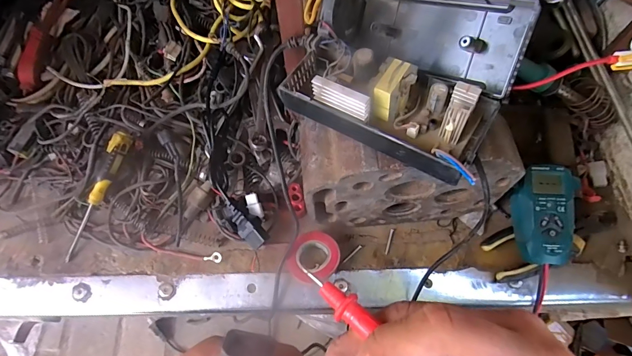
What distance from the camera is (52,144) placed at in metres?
0.489

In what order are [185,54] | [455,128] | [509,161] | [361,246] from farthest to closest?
[185,54]
[361,246]
[509,161]
[455,128]

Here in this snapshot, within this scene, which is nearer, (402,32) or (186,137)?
(402,32)

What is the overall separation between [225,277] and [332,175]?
0.650ft

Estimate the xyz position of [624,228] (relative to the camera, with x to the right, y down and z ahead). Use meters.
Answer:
(0.360, 0.059, 0.418)

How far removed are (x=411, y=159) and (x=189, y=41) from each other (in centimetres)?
38.6

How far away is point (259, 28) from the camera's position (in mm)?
477

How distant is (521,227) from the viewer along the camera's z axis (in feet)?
1.273

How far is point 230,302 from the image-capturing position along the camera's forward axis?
413 millimetres

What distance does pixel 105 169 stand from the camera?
0.435m

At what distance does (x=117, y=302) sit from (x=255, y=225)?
0.187 metres

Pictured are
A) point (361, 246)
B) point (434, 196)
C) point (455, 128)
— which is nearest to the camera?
point (455, 128)

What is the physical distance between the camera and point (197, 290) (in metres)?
0.418

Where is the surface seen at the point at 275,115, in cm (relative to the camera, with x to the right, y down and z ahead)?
(-5.3, -8.1, 46.8)

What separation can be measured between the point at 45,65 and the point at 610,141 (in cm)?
74.8

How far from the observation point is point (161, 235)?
440 millimetres

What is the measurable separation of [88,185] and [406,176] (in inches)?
15.22

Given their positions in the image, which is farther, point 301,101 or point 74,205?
point 74,205

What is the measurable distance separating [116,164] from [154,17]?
239 millimetres

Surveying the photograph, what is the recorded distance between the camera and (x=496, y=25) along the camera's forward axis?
0.290 meters

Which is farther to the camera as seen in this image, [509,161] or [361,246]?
[361,246]

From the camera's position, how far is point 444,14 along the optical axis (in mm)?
312

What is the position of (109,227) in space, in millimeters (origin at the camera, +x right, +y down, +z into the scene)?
(-254, 61, 441)
